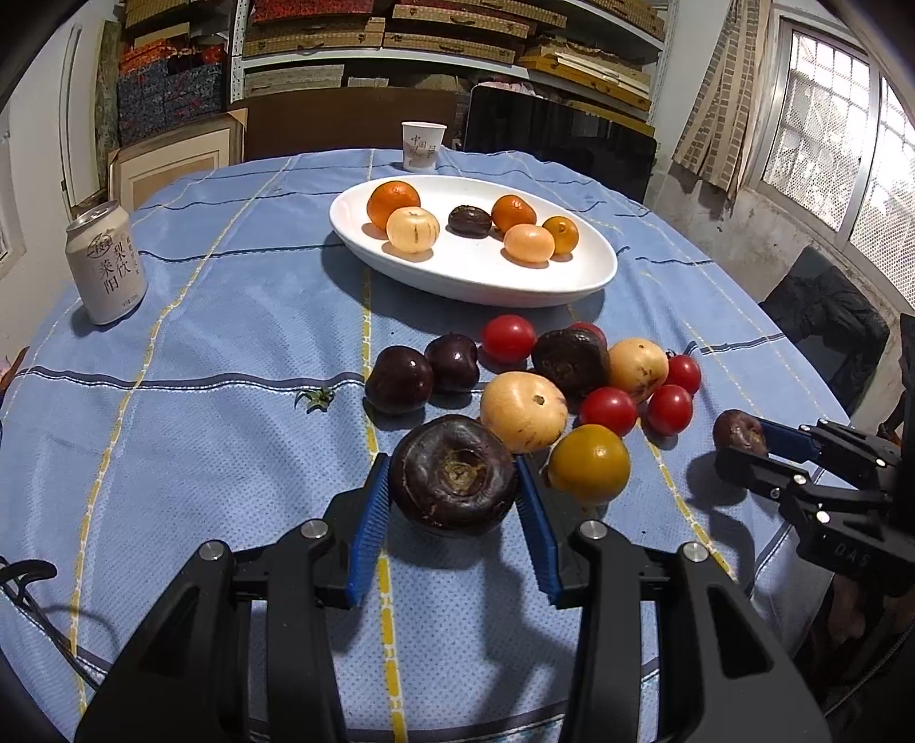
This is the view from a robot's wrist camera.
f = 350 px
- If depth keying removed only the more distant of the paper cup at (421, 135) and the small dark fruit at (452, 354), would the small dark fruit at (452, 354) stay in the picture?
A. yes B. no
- A
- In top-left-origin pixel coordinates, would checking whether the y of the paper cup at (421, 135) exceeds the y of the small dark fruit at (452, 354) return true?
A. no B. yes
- A
